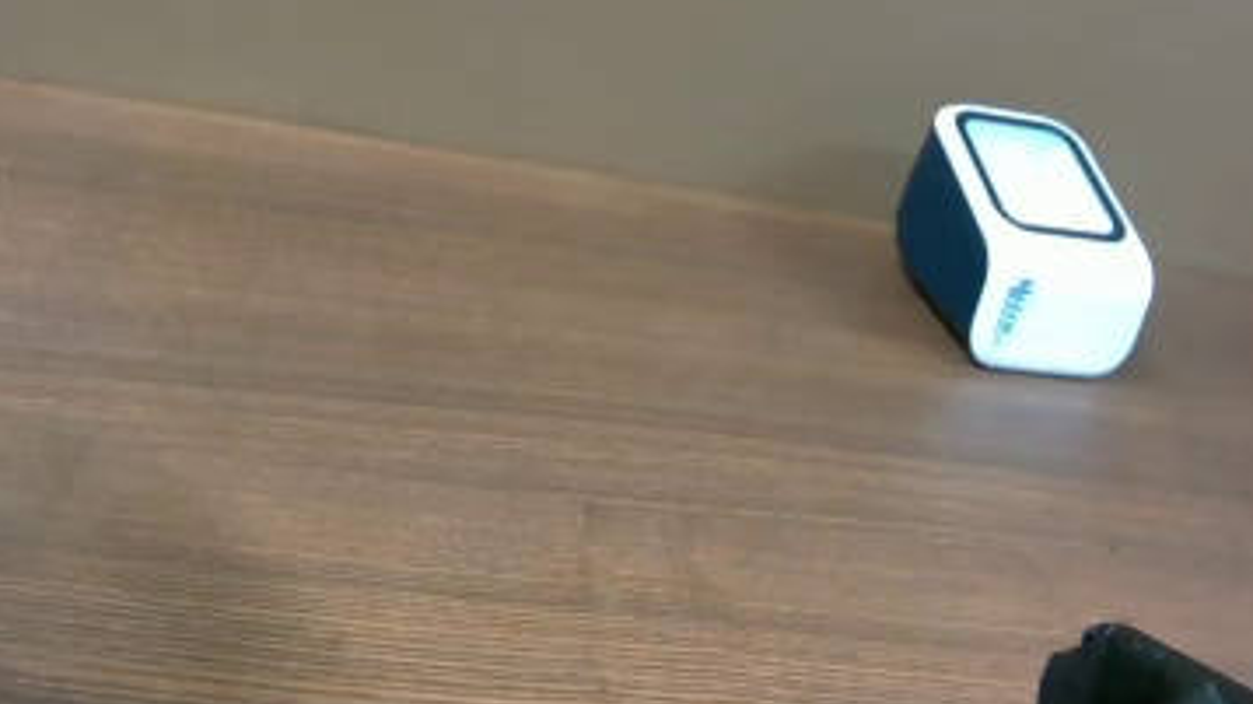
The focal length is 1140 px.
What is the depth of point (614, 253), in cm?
56.1
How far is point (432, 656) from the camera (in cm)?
32.3
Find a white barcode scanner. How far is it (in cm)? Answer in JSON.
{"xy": [1016, 232], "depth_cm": 51.8}
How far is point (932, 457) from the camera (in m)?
0.461
